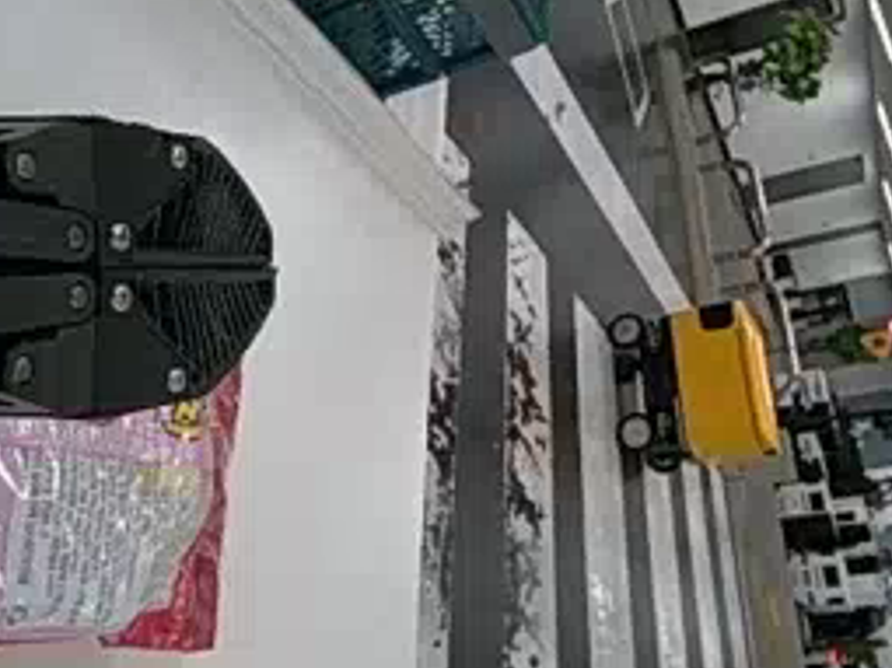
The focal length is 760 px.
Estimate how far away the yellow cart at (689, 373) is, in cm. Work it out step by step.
Real size ≈ 72.2 cm
Edges: (681, 311), (701, 460)
Size in pixels = √((701 - 681)² + (460 - 311)²) = 150 px
Distance from the camera = focal length · real size / size in pixels = 760 · 72.2 / 150 = 365.8 cm
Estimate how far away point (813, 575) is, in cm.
794.0
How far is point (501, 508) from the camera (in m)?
2.376
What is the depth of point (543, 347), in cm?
305.0
